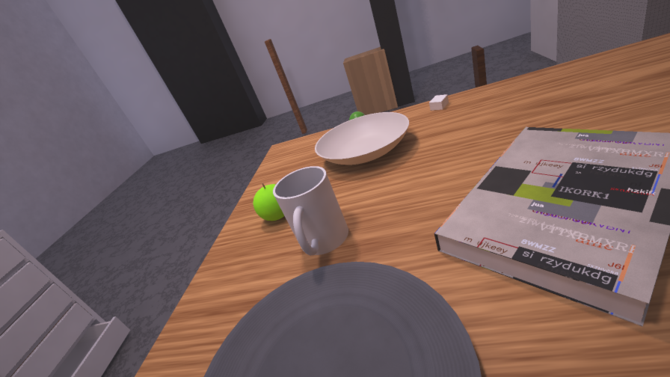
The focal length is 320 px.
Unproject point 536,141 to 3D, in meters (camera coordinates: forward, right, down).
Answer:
(0.427, 0.271, -0.064)

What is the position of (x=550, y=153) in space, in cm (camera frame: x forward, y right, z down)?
(39.5, 26.8, -4.3)

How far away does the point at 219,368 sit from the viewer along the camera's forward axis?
0.310 metres

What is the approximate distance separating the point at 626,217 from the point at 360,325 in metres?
0.262

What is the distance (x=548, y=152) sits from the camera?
399mm

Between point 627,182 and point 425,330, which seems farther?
point 627,182

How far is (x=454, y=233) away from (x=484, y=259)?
0.038m

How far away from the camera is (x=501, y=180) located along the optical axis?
1.256 ft

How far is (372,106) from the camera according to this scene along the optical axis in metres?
2.568

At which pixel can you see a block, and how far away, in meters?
(439, 102), 0.674 meters

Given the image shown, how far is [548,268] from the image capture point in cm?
26.9

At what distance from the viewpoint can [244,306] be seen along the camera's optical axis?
387mm

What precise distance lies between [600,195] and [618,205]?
0.062 ft

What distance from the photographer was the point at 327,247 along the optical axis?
1.361ft

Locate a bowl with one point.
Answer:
[363, 138]

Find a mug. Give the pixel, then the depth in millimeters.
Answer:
(312,209), 385 millimeters

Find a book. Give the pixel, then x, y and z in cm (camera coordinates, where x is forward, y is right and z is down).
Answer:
(572, 216), at (30.5, 22.8, 2.7)

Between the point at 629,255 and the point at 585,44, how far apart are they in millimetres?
1387

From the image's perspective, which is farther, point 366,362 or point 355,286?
point 355,286

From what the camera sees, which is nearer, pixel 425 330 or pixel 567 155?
pixel 425 330

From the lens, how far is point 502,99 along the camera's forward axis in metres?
0.625
